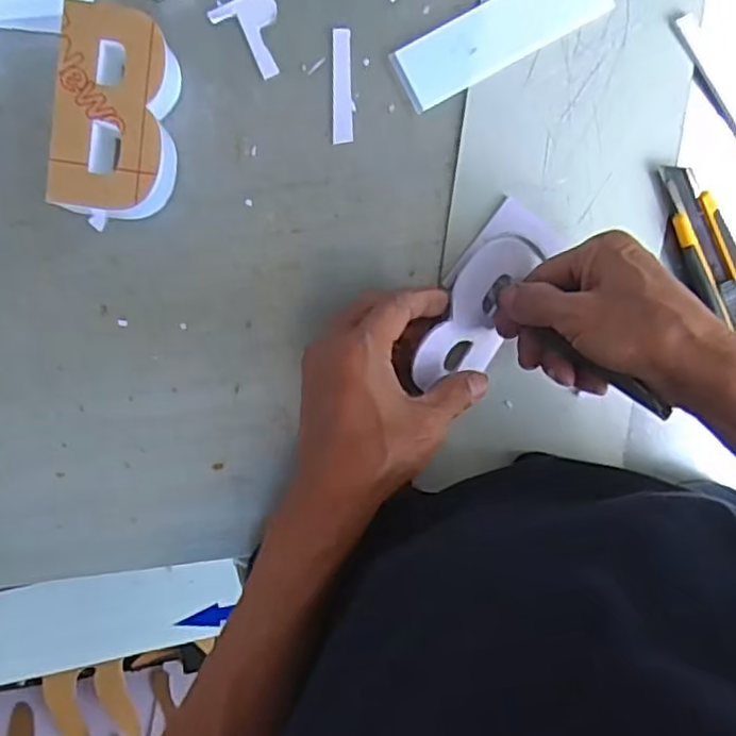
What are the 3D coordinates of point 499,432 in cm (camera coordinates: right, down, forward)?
(8.6, 4.2, 45.4)

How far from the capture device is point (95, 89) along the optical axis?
1.251 feet

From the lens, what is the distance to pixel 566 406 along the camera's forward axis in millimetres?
463

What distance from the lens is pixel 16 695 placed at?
1.199 m

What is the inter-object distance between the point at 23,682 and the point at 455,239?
118.4 centimetres

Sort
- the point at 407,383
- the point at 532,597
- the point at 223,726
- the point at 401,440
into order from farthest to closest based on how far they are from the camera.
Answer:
the point at 407,383 → the point at 401,440 → the point at 223,726 → the point at 532,597

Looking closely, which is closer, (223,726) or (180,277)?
(223,726)

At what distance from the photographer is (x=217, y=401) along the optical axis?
17.61 inches

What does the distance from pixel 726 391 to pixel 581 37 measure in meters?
0.241

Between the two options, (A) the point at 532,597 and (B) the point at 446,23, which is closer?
(A) the point at 532,597

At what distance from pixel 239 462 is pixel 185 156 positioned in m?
0.195

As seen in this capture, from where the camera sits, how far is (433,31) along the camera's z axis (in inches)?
16.81

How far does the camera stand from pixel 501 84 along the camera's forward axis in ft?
1.410

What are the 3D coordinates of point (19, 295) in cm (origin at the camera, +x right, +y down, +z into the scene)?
(-21.7, -4.5, 43.4)

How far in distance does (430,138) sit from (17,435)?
32.2 centimetres

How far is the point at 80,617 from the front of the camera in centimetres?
125.6

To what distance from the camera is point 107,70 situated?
382 mm

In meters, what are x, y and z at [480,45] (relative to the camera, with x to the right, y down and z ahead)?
(0.069, -0.198, 0.427)

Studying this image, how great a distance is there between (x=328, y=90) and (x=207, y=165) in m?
0.087

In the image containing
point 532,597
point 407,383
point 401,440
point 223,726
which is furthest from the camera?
point 407,383

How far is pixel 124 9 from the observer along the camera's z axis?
14.99 inches

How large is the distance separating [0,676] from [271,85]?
1202mm
